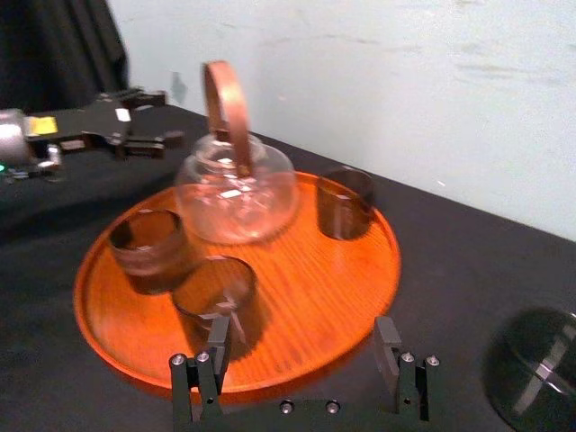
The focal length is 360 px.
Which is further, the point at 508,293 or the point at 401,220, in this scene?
the point at 401,220

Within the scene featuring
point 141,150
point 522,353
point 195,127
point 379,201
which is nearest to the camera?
point 522,353

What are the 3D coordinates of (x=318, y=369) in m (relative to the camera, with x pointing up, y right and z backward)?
(-0.108, 0.020, -0.259)

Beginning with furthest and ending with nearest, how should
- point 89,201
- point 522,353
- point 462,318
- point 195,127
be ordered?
point 195,127
point 89,201
point 462,318
point 522,353

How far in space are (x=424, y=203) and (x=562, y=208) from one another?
14.5cm

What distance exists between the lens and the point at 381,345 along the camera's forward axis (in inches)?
6.41

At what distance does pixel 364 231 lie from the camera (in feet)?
1.30

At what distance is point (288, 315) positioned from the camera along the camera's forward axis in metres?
0.32

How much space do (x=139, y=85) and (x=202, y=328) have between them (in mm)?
921

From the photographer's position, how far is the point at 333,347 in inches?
11.29

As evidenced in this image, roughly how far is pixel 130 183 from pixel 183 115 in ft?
1.06

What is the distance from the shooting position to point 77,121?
37.1 cm

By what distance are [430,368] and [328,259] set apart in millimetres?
230

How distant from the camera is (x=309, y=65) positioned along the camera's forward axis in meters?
0.54

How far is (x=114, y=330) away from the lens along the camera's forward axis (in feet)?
1.02

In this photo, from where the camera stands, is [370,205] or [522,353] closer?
[522,353]

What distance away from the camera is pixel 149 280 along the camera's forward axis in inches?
13.08

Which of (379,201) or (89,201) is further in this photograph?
(89,201)

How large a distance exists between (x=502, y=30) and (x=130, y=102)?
1.361 ft

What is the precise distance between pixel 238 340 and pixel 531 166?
36.0 centimetres

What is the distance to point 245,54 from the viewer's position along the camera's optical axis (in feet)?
2.06

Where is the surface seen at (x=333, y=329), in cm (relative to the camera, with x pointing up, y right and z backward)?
(-9.2, 3.7, -30.1)

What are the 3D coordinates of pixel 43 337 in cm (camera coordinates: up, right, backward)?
(-10.5, -22.3, -31.7)
